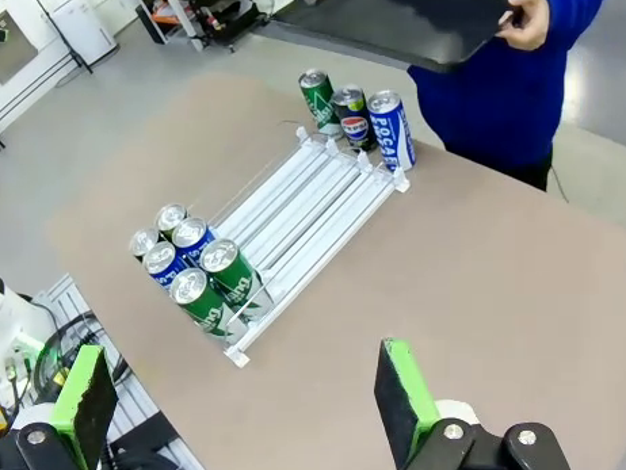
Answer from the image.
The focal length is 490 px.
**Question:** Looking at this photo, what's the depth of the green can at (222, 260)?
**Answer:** It's about 60.8 centimeters away.

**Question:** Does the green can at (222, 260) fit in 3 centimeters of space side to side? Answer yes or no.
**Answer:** no

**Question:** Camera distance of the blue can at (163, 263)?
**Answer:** 64.9 centimeters.

